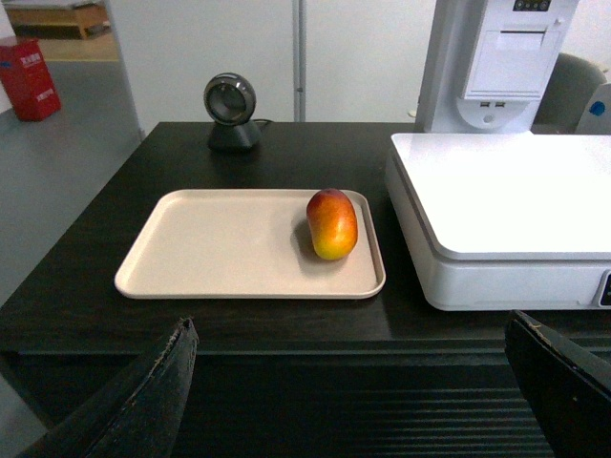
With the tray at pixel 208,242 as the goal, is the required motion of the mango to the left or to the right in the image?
Left
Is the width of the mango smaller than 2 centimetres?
Nope
